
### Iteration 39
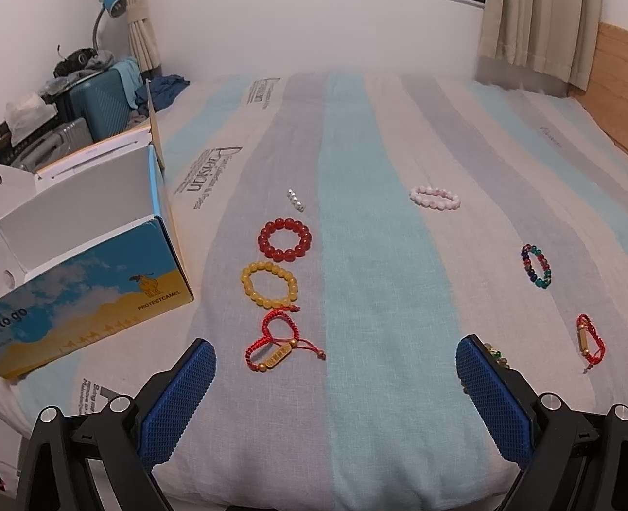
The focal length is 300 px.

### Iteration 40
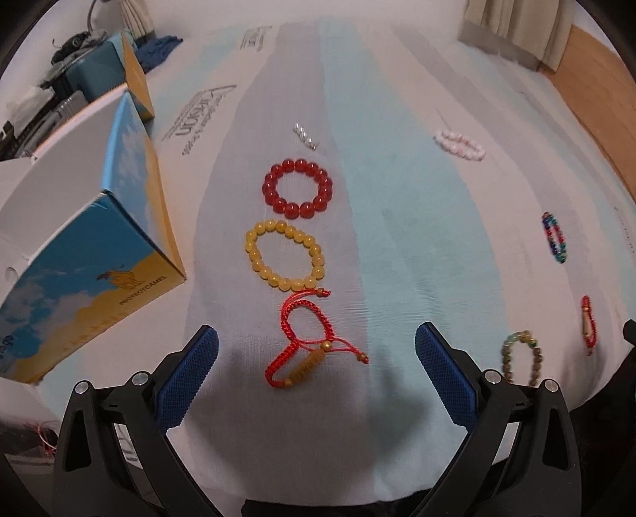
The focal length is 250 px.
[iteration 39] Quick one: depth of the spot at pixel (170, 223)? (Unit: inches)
Looking through the camera, the spot at pixel (170, 223) is about 13.9 inches away.
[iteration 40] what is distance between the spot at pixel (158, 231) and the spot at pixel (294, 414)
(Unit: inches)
The spot at pixel (294, 414) lies at a distance from the spot at pixel (158, 231) of about 6.9 inches.
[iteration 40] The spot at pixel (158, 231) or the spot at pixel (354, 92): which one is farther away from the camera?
Of the pair the spot at pixel (158, 231) and the spot at pixel (354, 92), the one farther out is the spot at pixel (354, 92).
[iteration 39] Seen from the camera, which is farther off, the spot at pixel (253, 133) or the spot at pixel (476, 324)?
When the spot at pixel (253, 133) and the spot at pixel (476, 324) are compared by camera distance, the farther is the spot at pixel (253, 133).
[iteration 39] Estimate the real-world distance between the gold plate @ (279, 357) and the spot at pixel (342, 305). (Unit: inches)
The direct distance between the gold plate @ (279, 357) and the spot at pixel (342, 305) works out to 3.5 inches.
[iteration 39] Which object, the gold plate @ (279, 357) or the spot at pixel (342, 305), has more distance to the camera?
Of the gold plate @ (279, 357) and the spot at pixel (342, 305), the one farther from the camera is the spot at pixel (342, 305).
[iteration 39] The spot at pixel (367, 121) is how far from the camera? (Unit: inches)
The spot at pixel (367, 121) lies at roughly 28.6 inches from the camera.
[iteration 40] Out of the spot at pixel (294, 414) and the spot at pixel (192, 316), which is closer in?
Depth-wise, of the spot at pixel (294, 414) and the spot at pixel (192, 316), the nearer is the spot at pixel (294, 414).
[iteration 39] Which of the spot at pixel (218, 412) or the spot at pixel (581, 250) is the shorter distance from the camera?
Of the spot at pixel (218, 412) and the spot at pixel (581, 250), the camera is closer to the spot at pixel (218, 412).
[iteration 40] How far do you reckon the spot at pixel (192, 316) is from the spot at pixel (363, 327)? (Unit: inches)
The 3D distance between the spot at pixel (192, 316) and the spot at pixel (363, 327) comes to 5.4 inches.
